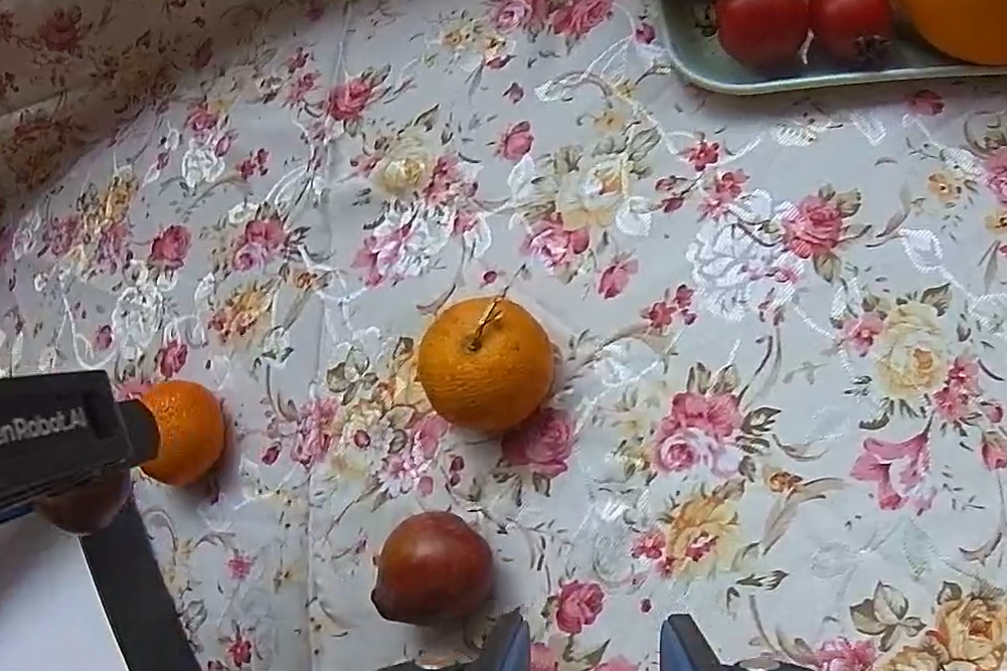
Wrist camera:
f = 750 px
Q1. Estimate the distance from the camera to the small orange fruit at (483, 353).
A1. Around 22.3 cm.

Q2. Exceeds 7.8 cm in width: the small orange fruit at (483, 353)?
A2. No.

